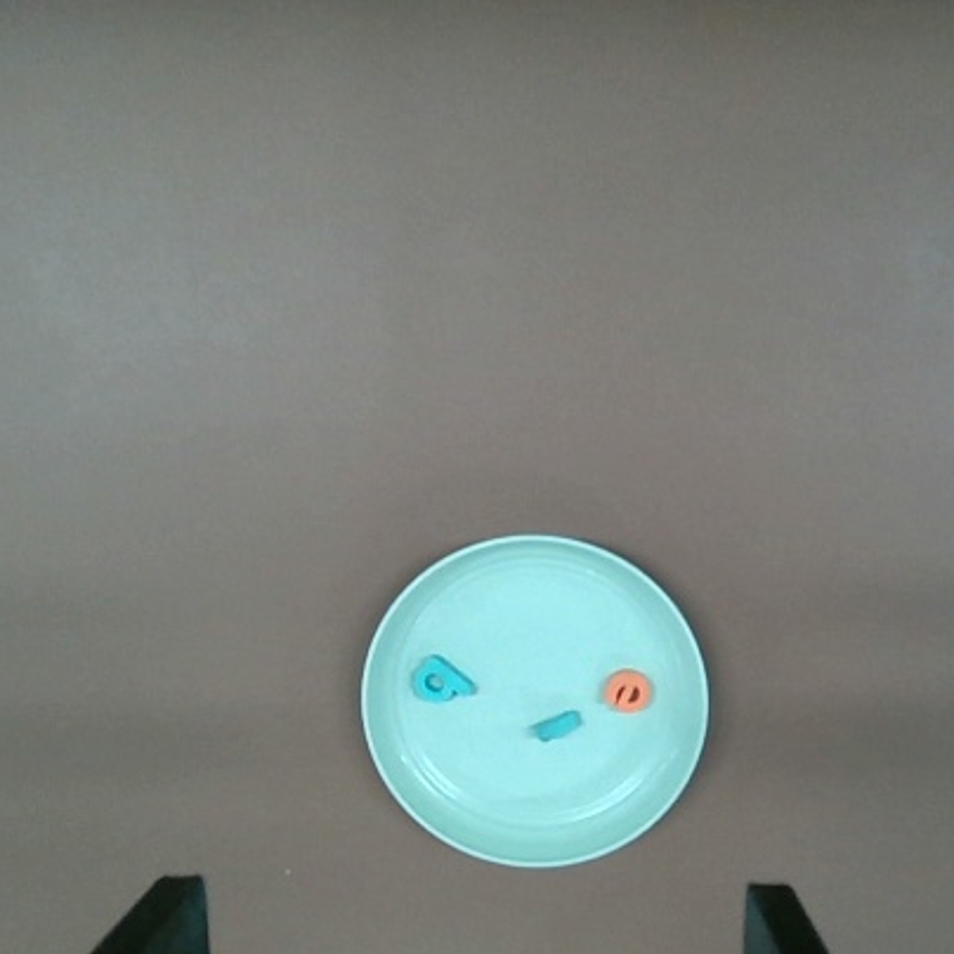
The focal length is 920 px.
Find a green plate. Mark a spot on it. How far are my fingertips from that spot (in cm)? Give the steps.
Where the fingertips would meet: at (484, 903), depth ~ 16.4 cm
Green plate: at (534, 815), depth ~ 55.4 cm
Forward = object depth - fingertip depth = 55.4 - 16.4 = 39.0 cm
Right of the fingertips ~ 0.5 cm
Down from the fingertips ~ 8.9 cm
Total distance = sqrt(forward**2 + right**2 + down**2) = sqrt(39.0**2 + 0.5**2 + 8.9**2) = 40.0 cm
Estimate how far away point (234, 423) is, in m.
0.528
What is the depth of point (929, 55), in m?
0.478
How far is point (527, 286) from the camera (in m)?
0.507
